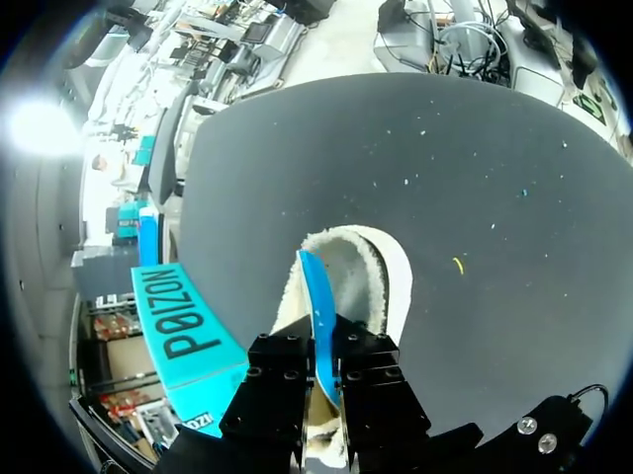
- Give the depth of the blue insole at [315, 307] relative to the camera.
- roughly 100 millimeters
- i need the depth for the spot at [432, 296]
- roughly 135 millimeters
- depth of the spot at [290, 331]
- roughly 94 millimeters
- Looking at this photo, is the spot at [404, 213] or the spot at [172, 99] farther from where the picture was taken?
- the spot at [172, 99]
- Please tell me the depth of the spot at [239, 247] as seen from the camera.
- roughly 281 millimeters
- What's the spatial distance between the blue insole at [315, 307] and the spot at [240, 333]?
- roughly 265 millimeters
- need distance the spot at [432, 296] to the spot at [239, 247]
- roughly 248 millimeters
